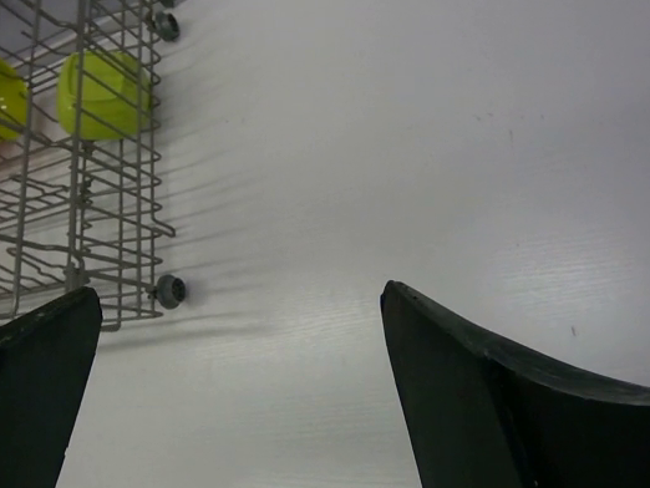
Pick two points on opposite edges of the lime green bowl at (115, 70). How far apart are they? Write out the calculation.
Physical size ~ 9.6 cm
Opposite edges: (59, 95), (150, 95)
Apparent size = 150 - 59 = 91 px
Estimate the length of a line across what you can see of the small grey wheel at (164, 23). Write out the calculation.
Physical size ~ 3.6 cm
Opposite edges: (155, 14), (177, 37)
Apparent size = sqrt((177 - 155)**2 + (37 - 14)**2) = 32 px
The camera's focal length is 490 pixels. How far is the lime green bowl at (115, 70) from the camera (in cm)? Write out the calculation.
Depth = focal length * physical size / apparent size = 490 * 9.6 / 91 = 51.7 cm
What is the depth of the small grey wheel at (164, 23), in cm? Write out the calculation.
Depth = focal length * physical size / apparent size = 490 * 3.6 / 32 = 55.1 cm
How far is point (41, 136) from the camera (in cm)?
65.5
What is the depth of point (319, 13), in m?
0.526
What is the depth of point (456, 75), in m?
0.447
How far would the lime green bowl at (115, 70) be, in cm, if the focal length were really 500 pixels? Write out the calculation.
Depth = focal length * physical size / apparent size = 500 * 9.6 / 91 = 52.7 cm
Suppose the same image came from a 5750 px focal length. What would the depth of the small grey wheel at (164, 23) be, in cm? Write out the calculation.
Depth = focal length * physical size / apparent size = 5750 * 3.6 / 32 = 646.9 cm
